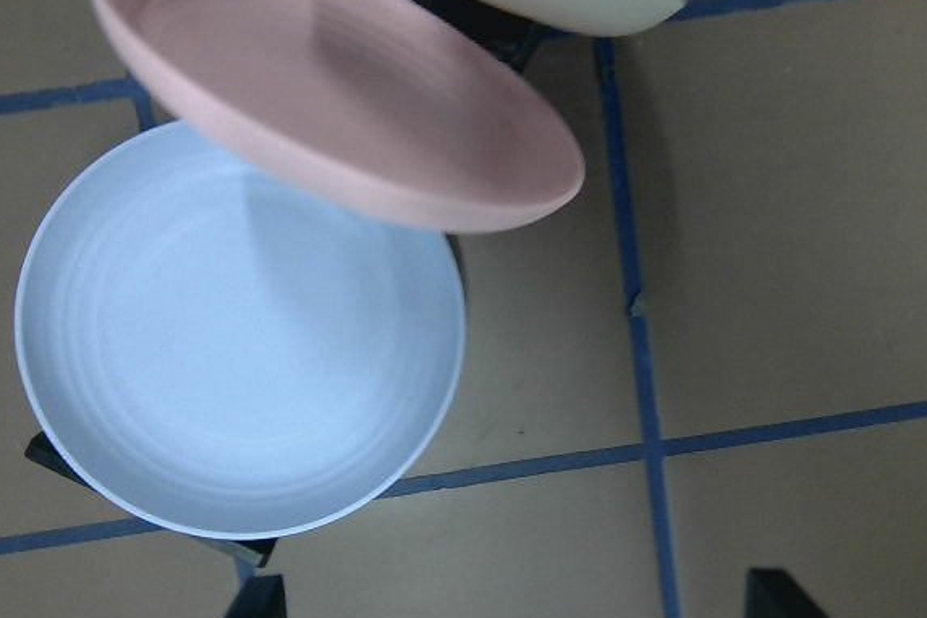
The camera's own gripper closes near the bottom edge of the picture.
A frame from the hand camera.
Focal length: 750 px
- How far are the pincers' tips from the plate at (x=240, y=347)?
- roughly 26.4 cm
